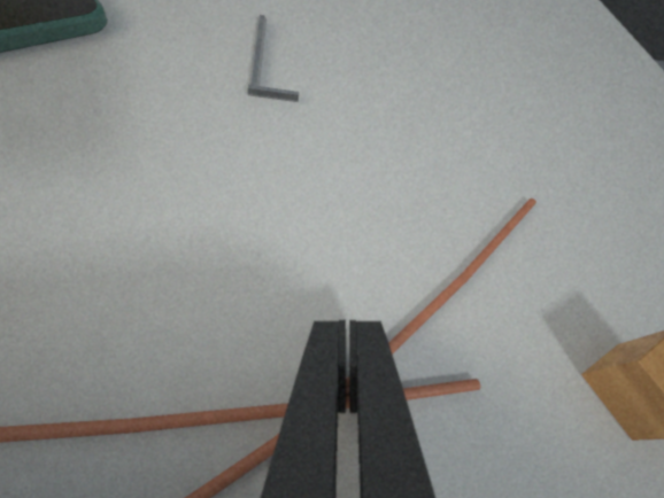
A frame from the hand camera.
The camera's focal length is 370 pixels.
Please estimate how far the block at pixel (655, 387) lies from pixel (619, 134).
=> 15.4 cm
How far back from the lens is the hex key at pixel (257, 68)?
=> 16.3 cm
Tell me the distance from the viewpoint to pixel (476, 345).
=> 12.1 cm
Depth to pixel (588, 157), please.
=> 18.1 cm
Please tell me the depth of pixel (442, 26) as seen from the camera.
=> 21.7 cm
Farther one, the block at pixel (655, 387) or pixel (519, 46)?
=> pixel (519, 46)
